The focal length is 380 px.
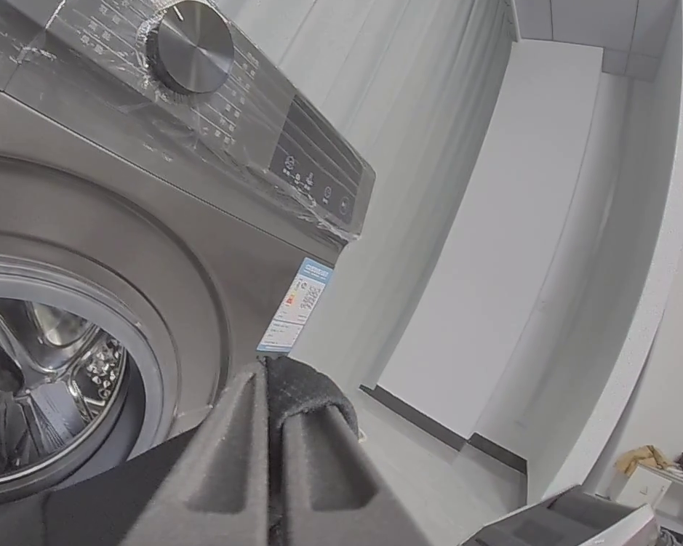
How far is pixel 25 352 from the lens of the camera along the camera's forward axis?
0.47m

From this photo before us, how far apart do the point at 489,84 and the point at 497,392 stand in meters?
2.07

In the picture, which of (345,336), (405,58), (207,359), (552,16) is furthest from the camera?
(552,16)

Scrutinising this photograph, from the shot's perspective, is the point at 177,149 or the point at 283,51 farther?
the point at 283,51

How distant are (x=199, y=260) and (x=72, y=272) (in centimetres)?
9.7

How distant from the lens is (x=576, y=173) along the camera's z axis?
2388 millimetres

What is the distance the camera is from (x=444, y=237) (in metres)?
2.59

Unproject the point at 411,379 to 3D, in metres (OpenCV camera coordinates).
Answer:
(0.466, 0.713, 2.582)

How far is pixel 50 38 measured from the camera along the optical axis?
125 millimetres

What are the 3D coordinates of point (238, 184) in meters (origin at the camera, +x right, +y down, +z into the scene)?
(-0.078, -0.067, 0.277)

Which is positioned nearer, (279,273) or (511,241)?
(279,273)

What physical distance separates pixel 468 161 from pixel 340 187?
2353 mm

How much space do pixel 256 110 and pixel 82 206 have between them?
143mm

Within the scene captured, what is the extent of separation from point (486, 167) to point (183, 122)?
107.31 inches

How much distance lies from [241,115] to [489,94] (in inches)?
107.29

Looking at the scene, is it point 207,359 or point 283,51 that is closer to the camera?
point 207,359

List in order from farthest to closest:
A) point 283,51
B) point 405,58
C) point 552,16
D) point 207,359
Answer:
point 552,16
point 405,58
point 283,51
point 207,359

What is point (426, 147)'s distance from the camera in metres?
1.84

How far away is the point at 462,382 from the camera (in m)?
2.48

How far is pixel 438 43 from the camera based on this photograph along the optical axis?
1557 mm

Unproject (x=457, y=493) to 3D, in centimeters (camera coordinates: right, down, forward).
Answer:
(57.8, 107.4, 177.9)

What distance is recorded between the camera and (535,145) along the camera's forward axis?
250.2 cm

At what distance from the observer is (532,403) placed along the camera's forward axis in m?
2.43
